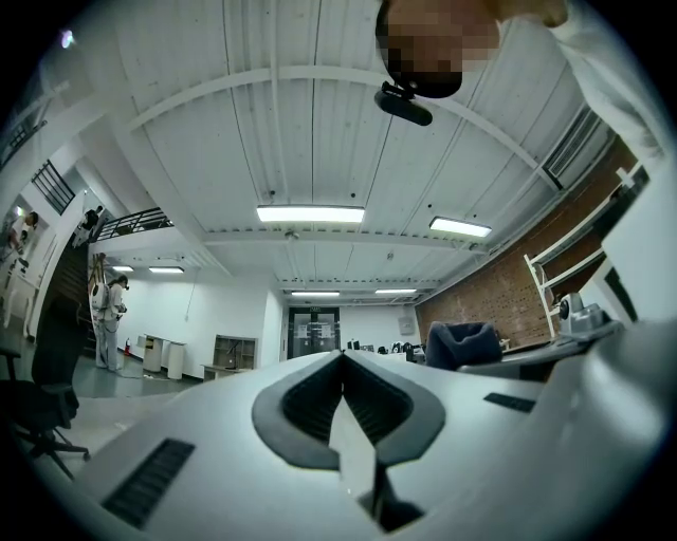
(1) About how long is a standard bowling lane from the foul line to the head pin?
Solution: It is 60 feet, or about 18.3 metres, long.
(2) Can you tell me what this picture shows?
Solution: It is a fisheye view from a gripper in a large white-ceilinged workspace, with a person leaning in at the top, others at the left, and a brick wall on the right.
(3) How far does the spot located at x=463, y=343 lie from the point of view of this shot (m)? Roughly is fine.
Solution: Approx. 0.1 m.
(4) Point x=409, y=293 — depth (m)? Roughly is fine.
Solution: Approx. 4.7 m.
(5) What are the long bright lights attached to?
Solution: The white ceiling
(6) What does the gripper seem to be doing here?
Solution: It seems to be working over a white surface, with a thin pale piece between its dark jaws.
